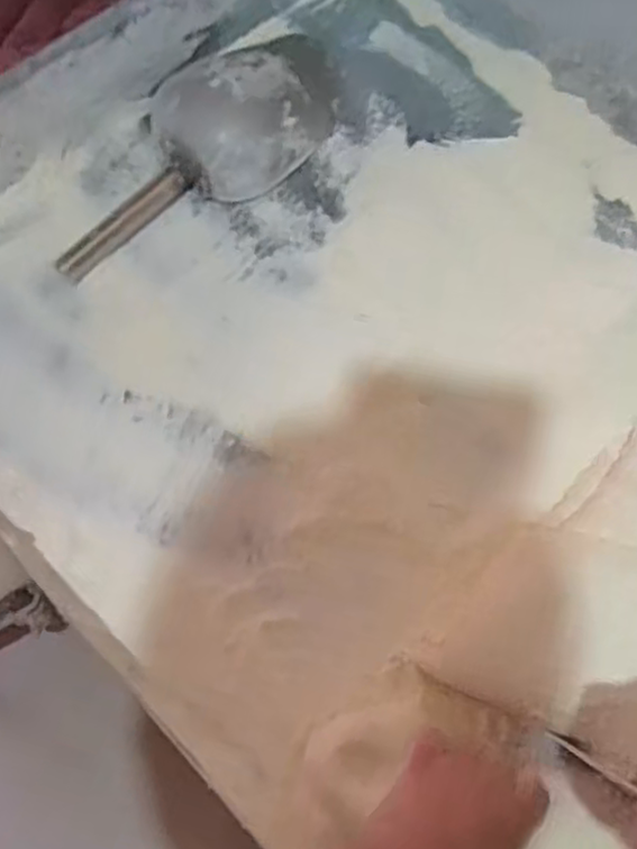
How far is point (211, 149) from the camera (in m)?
0.629
